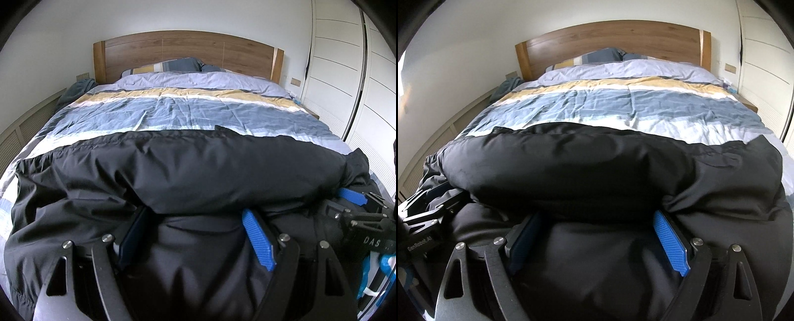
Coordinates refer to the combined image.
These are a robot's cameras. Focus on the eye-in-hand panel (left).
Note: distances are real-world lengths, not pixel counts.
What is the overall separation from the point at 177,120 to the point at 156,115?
9.3 centimetres

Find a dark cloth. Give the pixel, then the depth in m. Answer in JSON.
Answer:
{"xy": [79, 86], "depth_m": 0.887}

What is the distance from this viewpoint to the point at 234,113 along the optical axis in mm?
597

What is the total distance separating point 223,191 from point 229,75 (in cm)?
113.7

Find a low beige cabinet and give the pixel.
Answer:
(24, 118)

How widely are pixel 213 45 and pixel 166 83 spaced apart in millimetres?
635

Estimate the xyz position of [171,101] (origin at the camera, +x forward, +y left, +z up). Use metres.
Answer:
(0.640, 0.114, 0.297)

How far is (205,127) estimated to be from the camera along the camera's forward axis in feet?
1.50

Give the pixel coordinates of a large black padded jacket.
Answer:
(198, 168)

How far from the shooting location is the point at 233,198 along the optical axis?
10.3 cm

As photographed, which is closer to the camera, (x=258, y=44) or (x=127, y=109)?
(x=127, y=109)

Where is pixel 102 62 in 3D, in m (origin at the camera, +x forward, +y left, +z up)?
(0.940, 0.858, 0.955)

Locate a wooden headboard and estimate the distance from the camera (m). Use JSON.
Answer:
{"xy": [188, 52], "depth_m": 1.054}

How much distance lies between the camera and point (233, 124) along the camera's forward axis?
50.5cm

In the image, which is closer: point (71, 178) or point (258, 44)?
point (71, 178)

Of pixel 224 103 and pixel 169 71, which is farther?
pixel 169 71

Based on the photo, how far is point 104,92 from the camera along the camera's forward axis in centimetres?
80.8

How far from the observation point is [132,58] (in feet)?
3.29

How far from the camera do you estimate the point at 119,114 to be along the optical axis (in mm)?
523

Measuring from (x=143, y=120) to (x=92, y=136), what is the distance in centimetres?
17.9

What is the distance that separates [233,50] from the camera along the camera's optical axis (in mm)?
1070
